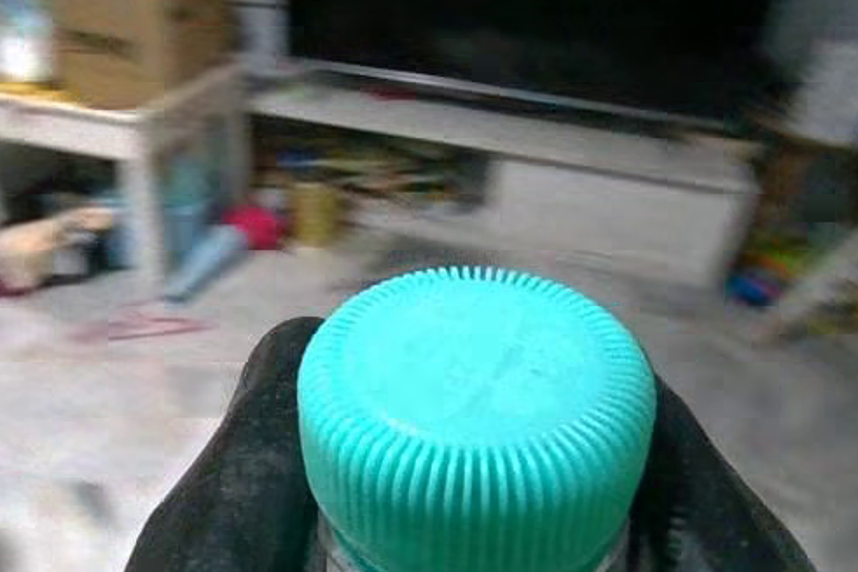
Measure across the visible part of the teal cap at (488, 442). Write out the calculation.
Actual size ≈ 3.0 cm
Endpoints: (303, 442), (649, 442)
Size in pixels = 649 - 303 = 346 px
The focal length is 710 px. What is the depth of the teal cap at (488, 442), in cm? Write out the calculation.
Distance from the camera = focal length · actual size / size in pixels = 710 · 3.0 / 346 = 6.2 cm
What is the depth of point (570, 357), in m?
0.064
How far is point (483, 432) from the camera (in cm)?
5.8
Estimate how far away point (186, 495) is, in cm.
6.4
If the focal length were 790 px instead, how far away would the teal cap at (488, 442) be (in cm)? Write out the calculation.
Distance from the camera = focal length · actual size / size in pixels = 790 · 3.0 / 346 = 6.8 cm
